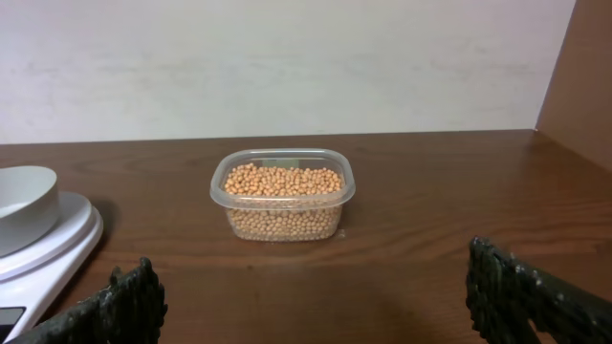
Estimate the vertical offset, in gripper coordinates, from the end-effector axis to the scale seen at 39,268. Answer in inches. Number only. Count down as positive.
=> 5.5
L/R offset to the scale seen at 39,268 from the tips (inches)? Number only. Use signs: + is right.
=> -10.1
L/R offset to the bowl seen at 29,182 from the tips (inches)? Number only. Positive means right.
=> -12.6
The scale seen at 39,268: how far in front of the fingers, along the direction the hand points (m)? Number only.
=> 0.159
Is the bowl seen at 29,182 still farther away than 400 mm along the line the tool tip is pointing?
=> no
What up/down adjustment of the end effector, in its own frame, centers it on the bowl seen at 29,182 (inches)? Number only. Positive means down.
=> 3.5
